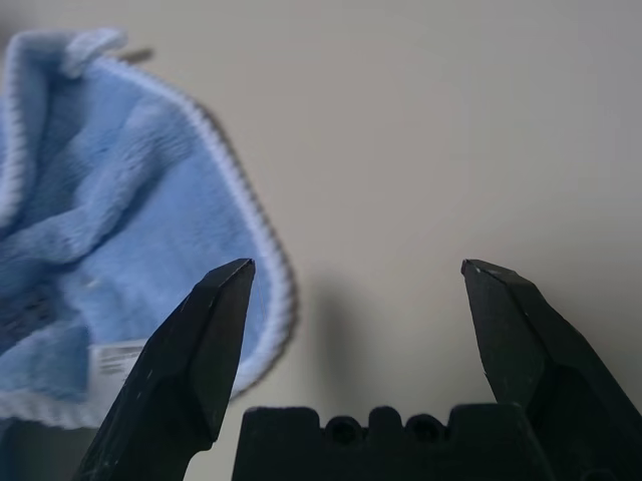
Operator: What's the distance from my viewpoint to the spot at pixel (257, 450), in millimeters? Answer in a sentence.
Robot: The spot at pixel (257, 450) sits about 61 mm away.
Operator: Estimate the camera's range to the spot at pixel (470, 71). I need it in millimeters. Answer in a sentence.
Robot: I'd say 183 mm.
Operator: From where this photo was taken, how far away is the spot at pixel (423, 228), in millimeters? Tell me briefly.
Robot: Estimated at 162 mm.
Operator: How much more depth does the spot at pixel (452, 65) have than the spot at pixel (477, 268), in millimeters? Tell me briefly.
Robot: 72 mm behind.
